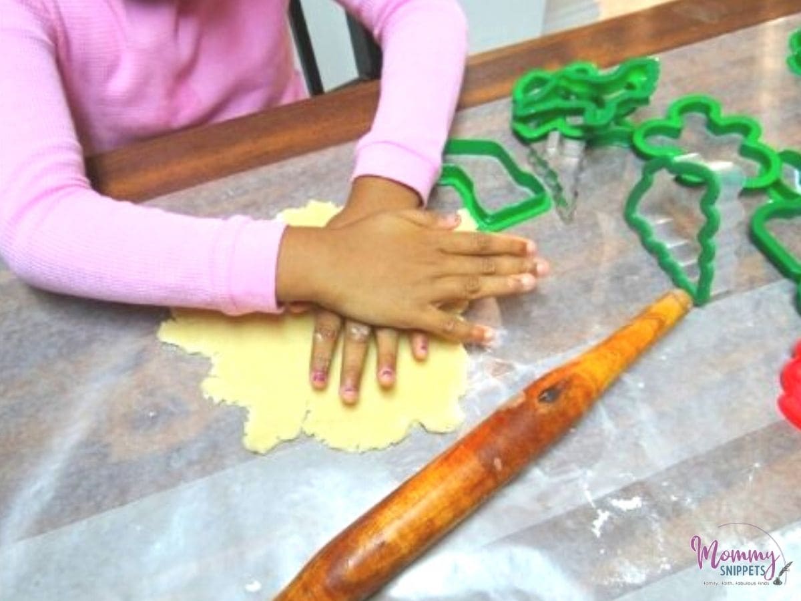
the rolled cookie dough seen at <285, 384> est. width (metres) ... 0.17
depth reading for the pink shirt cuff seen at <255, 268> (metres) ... 0.64
